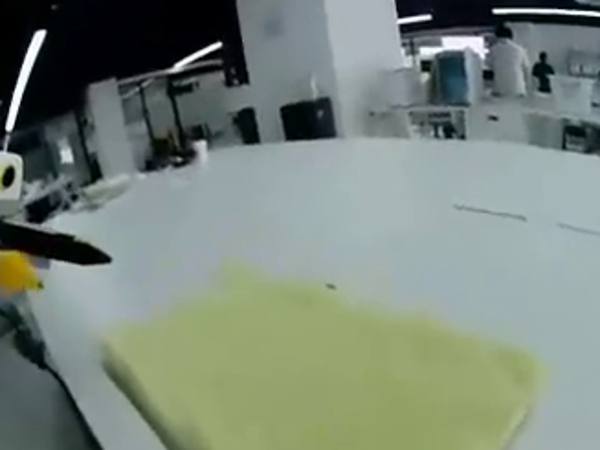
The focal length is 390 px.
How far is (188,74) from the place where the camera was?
8.35 meters

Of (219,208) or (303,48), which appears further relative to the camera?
(303,48)

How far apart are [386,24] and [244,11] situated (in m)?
1.32

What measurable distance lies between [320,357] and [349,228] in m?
0.30

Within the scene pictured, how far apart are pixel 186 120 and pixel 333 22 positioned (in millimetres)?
6456

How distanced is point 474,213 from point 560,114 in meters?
2.00

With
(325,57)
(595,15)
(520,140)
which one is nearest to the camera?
(520,140)

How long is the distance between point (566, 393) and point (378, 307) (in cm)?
19.5

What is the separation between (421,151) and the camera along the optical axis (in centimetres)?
105.1

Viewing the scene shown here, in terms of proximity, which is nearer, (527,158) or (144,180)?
(527,158)

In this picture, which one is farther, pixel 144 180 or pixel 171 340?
pixel 144 180

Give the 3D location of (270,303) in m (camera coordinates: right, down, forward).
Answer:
(-0.032, 0.083, 0.408)

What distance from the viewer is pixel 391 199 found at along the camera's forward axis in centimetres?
68.2

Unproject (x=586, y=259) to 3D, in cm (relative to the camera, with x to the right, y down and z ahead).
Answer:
(33.7, 2.5, 37.2)

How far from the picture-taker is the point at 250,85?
3639 mm

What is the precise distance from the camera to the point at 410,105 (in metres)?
2.66

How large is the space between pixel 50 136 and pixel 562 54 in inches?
418.51

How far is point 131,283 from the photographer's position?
22.37 inches

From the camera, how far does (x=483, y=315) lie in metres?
0.32

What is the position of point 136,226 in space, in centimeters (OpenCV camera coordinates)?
(-39.6, -1.0, 89.0)

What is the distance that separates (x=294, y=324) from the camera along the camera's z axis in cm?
36.6

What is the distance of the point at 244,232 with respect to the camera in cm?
66.3

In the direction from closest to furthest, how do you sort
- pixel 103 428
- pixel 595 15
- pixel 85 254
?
pixel 103 428 → pixel 85 254 → pixel 595 15
